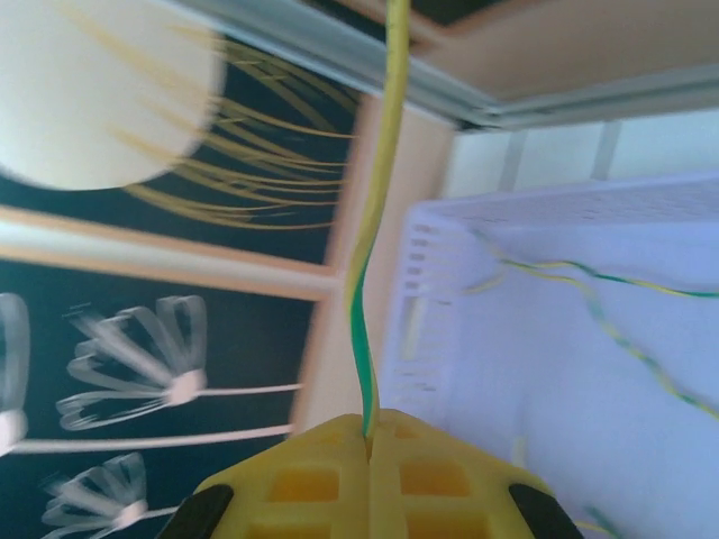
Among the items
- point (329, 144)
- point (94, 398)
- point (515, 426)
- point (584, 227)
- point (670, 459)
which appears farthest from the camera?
point (329, 144)

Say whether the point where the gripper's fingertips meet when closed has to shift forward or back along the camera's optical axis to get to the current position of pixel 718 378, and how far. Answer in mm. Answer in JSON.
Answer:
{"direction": "forward", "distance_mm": 182}

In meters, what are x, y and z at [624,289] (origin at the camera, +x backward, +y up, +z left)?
(-0.333, -0.011, -0.200)

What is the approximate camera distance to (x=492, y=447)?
412 millimetres

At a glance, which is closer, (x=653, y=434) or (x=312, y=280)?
(x=653, y=434)

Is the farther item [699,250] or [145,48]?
[145,48]

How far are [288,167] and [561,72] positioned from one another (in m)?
0.29

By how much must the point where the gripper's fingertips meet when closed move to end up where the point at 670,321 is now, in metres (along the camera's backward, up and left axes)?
(-0.209, 0.002, -0.212)

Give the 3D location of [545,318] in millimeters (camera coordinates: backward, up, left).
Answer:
(-387, -39, -163)

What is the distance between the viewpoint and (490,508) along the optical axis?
0.06 meters

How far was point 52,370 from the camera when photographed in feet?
1.36

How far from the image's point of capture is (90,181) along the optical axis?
40.2 cm

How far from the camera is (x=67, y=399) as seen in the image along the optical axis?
427 mm

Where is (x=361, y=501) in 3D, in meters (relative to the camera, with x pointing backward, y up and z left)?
(-0.060, -0.031, 0.000)

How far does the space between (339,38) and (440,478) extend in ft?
1.54

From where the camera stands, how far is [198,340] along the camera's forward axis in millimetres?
475

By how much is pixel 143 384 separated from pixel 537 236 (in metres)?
0.42

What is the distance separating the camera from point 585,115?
409mm

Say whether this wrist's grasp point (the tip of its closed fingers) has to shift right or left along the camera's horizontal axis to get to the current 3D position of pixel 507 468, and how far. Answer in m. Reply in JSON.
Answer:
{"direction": "right", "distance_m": 0.020}

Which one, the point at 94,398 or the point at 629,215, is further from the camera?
the point at 94,398

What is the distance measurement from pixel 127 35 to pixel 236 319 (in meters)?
0.29

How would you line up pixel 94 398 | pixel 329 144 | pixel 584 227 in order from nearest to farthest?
pixel 584 227
pixel 94 398
pixel 329 144

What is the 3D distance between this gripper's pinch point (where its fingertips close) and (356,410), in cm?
51.7

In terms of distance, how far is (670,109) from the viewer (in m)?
0.35

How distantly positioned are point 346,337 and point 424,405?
13.7cm

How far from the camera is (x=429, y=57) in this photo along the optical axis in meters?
0.47

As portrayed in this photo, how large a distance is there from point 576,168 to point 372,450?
397 millimetres
